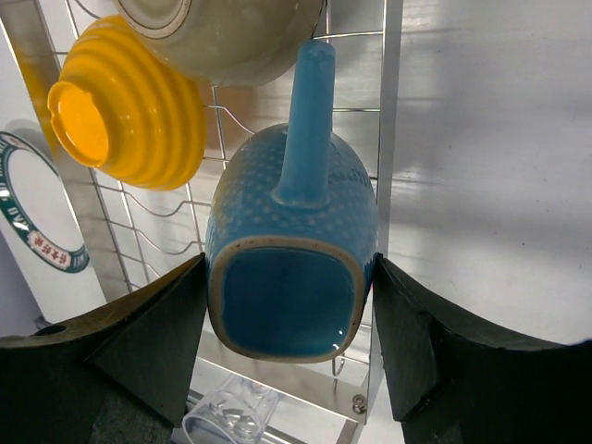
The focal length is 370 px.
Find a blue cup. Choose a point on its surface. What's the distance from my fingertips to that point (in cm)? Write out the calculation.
Where the fingertips would meet: at (290, 265), depth ≈ 14.9 cm
Blue cup: at (292, 227), depth ≈ 11.1 cm
Ahead = object depth - fingertip depth = 11.1 - 14.9 = -3.8 cm
Right of the fingertips ≈ 0.2 cm
Down from the fingertips ≈ -1.6 cm
Distance = sqrt(ahead^2 + right^2 + down^2) = sqrt((-3.8)^2 + 0.2^2 + (-1.6)^2) = 4.1 cm
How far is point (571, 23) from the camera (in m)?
0.179
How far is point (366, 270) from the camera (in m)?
0.121
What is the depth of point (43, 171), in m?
0.452
